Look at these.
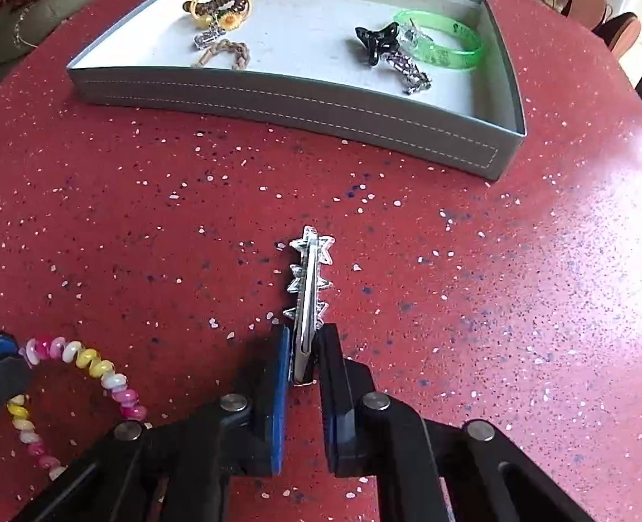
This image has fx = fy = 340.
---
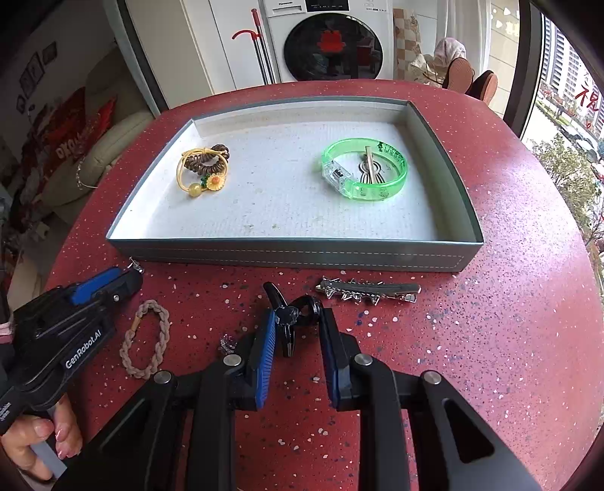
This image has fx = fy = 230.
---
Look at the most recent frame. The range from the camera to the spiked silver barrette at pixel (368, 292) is 13 cm.
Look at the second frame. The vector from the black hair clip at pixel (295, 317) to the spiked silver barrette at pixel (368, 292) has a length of 5 cm.
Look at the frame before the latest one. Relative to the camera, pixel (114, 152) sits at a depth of 17 cm.
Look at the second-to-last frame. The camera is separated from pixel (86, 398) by 11 cm.
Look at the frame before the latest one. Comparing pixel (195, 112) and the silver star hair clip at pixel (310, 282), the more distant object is pixel (195, 112).
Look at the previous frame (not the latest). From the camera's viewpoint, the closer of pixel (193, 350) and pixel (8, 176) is pixel (193, 350).
